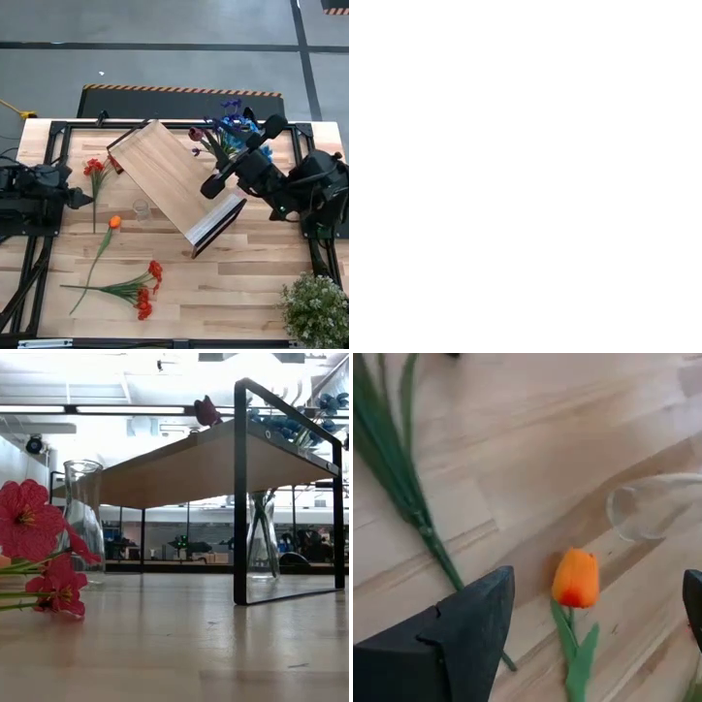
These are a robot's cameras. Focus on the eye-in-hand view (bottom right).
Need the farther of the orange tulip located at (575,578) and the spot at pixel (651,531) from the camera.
The spot at pixel (651,531).
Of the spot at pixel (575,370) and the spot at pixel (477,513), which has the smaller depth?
The spot at pixel (477,513).
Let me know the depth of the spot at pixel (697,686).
~32.6cm.
